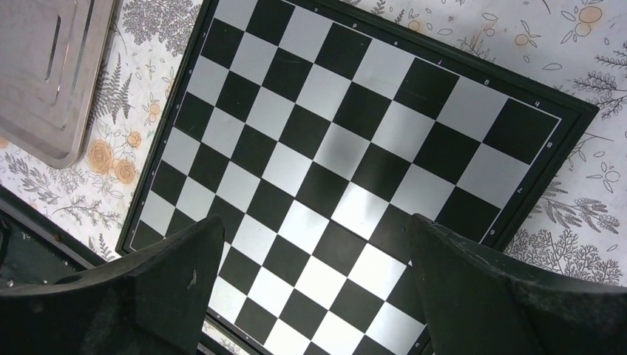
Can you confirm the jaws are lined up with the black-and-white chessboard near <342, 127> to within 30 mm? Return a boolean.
false

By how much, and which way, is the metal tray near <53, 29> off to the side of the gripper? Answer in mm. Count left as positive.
311

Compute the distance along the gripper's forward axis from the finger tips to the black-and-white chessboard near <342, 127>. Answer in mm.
117

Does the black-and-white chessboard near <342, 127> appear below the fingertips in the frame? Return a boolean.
false

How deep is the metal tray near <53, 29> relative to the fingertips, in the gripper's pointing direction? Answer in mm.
295

